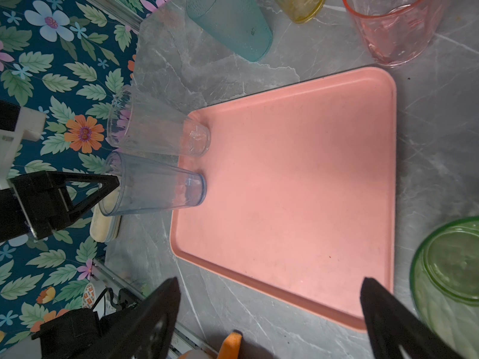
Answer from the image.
The straight-line distance between the gripper tips and the salmon-pink tray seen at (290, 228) is 18.2 centimetres.
